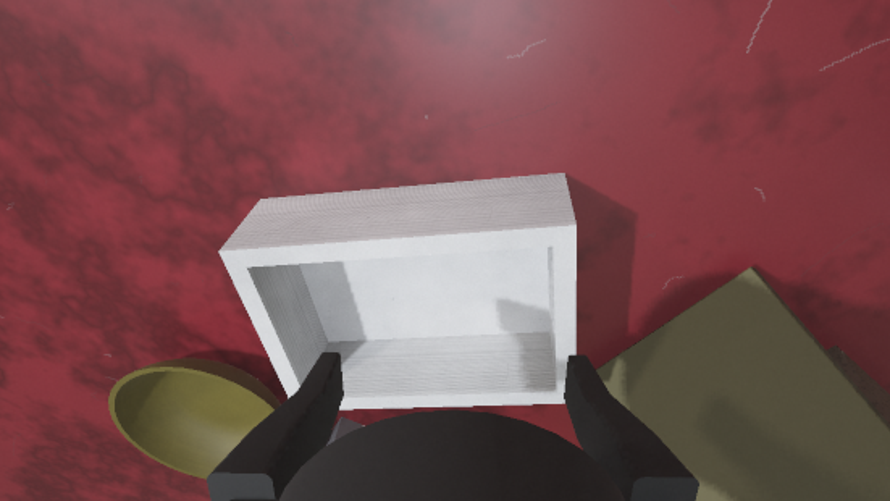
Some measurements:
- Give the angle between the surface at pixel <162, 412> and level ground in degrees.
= 43
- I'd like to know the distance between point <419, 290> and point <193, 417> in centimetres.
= 18
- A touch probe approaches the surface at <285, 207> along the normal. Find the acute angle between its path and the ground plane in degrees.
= 0
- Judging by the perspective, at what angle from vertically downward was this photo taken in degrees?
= 34
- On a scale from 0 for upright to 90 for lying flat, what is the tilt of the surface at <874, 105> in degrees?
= 90
